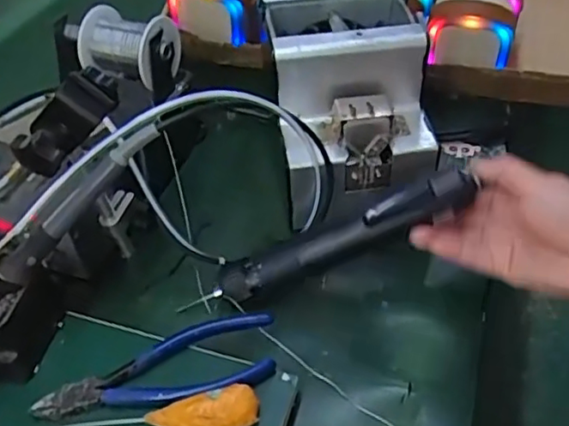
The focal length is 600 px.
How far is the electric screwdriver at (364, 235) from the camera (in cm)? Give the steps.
Edge pixels: (220, 292), (475, 178)
Physical span across the view ~ 20.4 cm
Span in the image = sqrt((475 - 220)**2 + (292 - 178)**2) = 279 px
Distance from the camera = focal length * physical span / span in the image = 600 * 20.4 / 279 = 43.9 cm
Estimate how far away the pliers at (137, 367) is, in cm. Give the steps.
Edge pixels: (30, 413), (274, 360)
Physical span across the view ~ 16.4 cm
Span in the image = sqrt((274 - 30)**2 + (413 - 360)**2) = 250 px
Distance from the camera = focal length * physical span / span in the image = 600 * 16.4 / 250 = 39.4 cm
